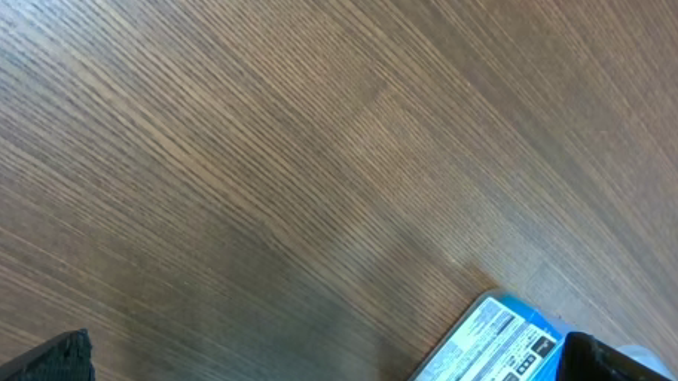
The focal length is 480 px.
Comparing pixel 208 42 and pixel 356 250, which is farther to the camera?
pixel 356 250

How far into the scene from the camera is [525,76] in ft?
0.902

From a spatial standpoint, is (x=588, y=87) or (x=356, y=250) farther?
(x=588, y=87)

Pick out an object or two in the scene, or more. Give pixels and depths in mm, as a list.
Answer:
- blue box [483,378]: 268 mm

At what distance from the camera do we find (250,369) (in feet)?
0.836

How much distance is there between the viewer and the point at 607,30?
0.289 meters

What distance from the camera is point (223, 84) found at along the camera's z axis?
0.711 feet

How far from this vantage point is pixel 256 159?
230 mm

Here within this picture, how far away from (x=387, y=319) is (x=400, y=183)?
8.0 centimetres

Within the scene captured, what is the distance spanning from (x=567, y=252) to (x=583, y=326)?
0.210ft

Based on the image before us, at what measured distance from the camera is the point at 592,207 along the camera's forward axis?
1.043 ft

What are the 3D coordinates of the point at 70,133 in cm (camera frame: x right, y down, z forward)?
(-11.3, -2.4, 19.9)

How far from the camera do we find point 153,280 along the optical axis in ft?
0.741

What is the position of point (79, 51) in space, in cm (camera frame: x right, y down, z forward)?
(-10.6, -5.7, 19.3)

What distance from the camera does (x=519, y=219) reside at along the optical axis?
29.8 cm

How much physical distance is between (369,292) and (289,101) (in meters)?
0.114

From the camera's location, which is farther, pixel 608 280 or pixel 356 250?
pixel 608 280

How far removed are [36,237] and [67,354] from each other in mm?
143
